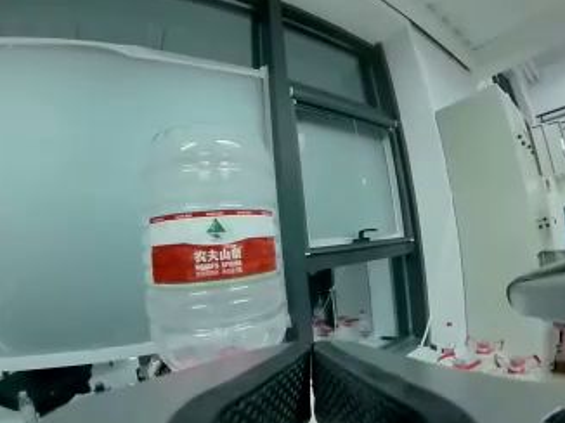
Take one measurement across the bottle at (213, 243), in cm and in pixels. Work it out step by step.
Real size ≈ 20.0 cm
Edges: (146, 250), (277, 238)
Apparent size = √((277 − 146)² + (250 − 238)²) = 132 px
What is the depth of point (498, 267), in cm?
117.5
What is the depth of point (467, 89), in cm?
205.9
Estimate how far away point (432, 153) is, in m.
1.483
